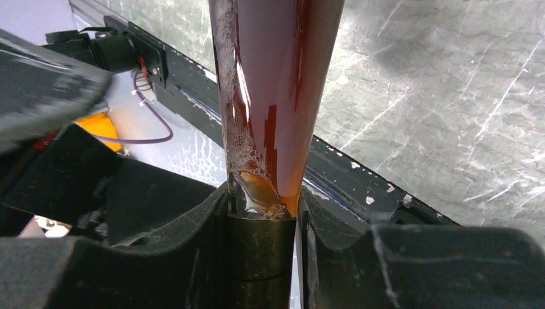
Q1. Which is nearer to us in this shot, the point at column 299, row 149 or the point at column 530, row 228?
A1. point at column 299, row 149

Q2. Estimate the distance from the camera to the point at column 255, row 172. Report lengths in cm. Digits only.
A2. 11.7

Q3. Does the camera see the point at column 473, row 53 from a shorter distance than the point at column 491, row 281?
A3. No

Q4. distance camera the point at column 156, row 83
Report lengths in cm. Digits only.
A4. 50.4

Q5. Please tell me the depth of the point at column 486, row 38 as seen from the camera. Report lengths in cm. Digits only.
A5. 17.6

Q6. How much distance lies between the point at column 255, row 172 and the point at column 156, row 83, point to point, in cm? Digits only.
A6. 46.1

